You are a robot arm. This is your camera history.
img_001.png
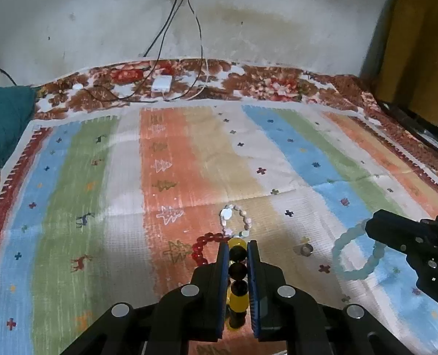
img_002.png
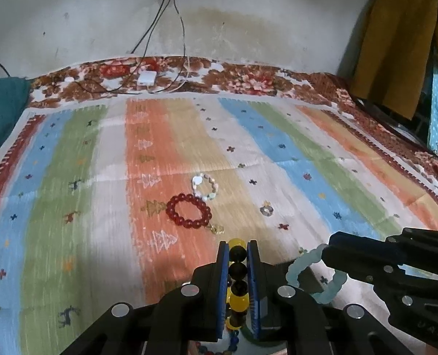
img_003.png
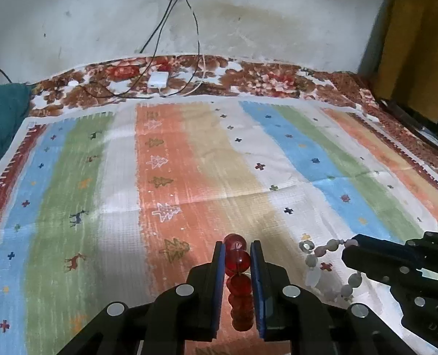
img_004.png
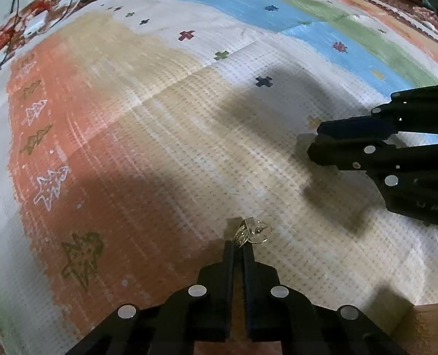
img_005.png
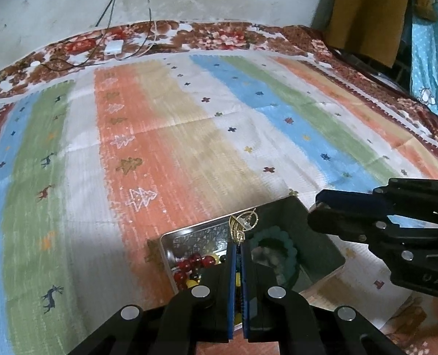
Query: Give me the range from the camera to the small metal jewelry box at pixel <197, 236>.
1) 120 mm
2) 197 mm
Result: 2
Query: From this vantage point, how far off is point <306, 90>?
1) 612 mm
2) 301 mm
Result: 1
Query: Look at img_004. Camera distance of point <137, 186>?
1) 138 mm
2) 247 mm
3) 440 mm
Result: 1
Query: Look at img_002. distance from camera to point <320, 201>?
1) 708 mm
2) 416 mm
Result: 2
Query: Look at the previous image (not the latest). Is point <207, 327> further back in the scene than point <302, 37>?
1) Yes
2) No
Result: 2
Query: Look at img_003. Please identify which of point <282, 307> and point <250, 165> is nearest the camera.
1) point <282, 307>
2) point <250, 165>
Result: 1
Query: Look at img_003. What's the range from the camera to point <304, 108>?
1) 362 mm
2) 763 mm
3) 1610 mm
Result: 2
